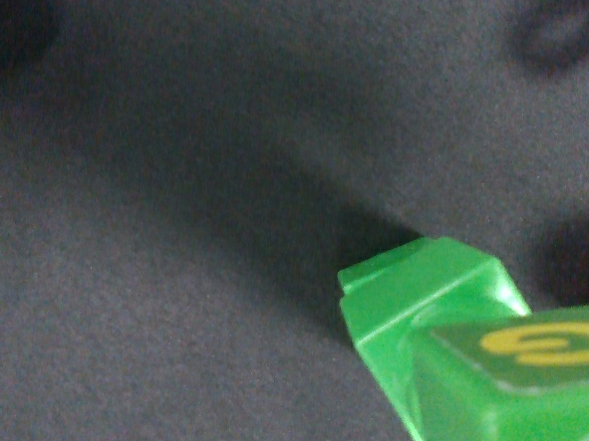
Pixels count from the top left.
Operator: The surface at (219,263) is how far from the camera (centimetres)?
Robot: 19.4 cm
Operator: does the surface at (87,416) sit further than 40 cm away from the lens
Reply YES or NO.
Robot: NO
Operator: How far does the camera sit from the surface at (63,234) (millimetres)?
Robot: 196 mm
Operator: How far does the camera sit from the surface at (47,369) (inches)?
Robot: 7.7 in
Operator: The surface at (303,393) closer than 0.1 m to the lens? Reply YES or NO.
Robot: NO
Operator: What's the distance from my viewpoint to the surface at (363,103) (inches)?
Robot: 7.6 in
